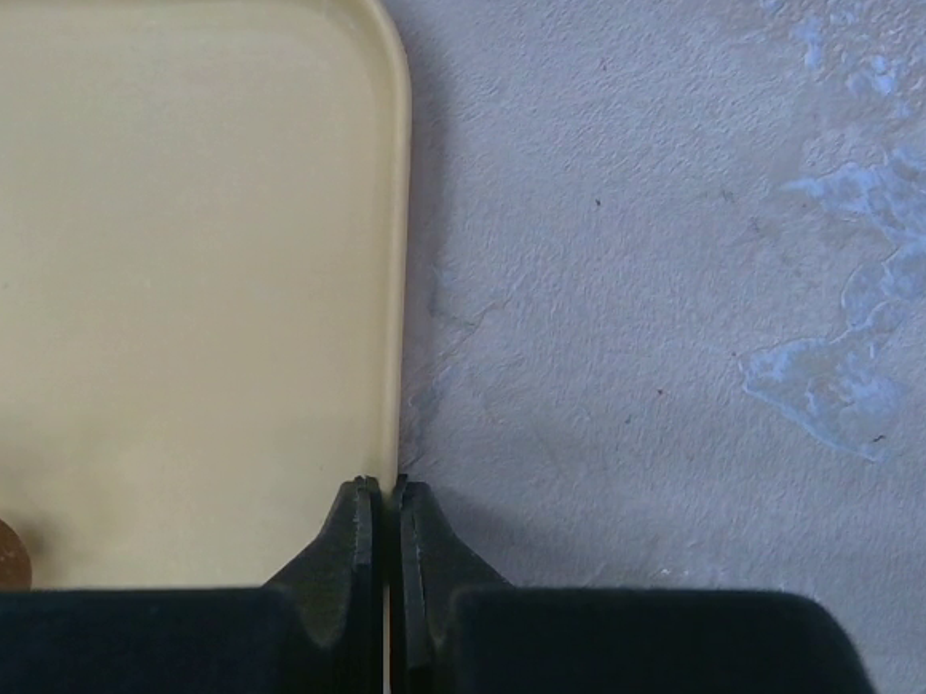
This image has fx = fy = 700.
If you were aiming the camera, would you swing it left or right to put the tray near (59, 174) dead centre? left
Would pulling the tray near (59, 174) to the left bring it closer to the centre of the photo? no
